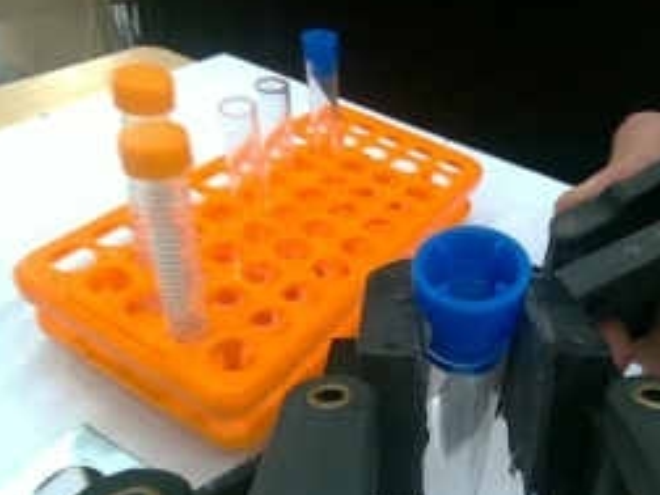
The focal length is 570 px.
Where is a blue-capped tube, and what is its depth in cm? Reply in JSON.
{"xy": [472, 268], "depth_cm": 10.0}
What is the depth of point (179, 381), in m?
0.208
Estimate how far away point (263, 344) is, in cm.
22.3
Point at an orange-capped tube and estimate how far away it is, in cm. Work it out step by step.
Position in the image: (145, 98)
Endpoints: (111, 92), (174, 92)
Span in the image = 174 − 111 = 63 px
Physical span ≈ 2.1 cm
Depth = focal length × physical span ÷ span in the image = 570 × 2.1 ÷ 63 = 19.0 cm
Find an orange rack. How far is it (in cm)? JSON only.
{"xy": [352, 205], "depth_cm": 30.6}
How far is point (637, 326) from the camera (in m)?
0.172
